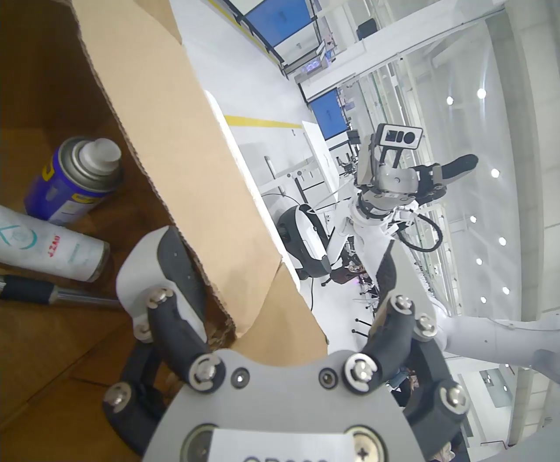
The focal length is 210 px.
Input: Based on this photo, what's the distance between the spot at pixel x=385, y=25 and the spot at pixel x=491, y=201 (m)? Tell me briefly.
Output: Straight line: 5.61m.
Input: Please report the distance between the lens and the spot at pixel x=385, y=25. I need it in m. Tell me briefly.
Output: Estimated at 5.30m.
Input: Is the separation between the spot at pixel x=355, y=94 and the camera under 3m? (Y/N)
Output: N
Input: Which is closer: the spot at pixel x=442, y=439, the spot at pixel x=355, y=323? Tell me briefly.
Output: Going with the spot at pixel x=442, y=439.
Input: Which is more close to camera, the spot at pixel x=306, y=283 or the spot at pixel x=491, y=201? Answer in a sentence.
Output: The closer one is the spot at pixel x=306, y=283.
Input: please estimate depth for the spot at pixel x=170, y=337
I need it in m. Tell me briefly.
Output: Maybe 0.07m.
Input: Find the real distance, not the image one, between the spot at pixel x=355, y=323 and the spot at pixel x=442, y=439. I need it in m. Answer in a sentence.
Output: The distance is about 4.15m.
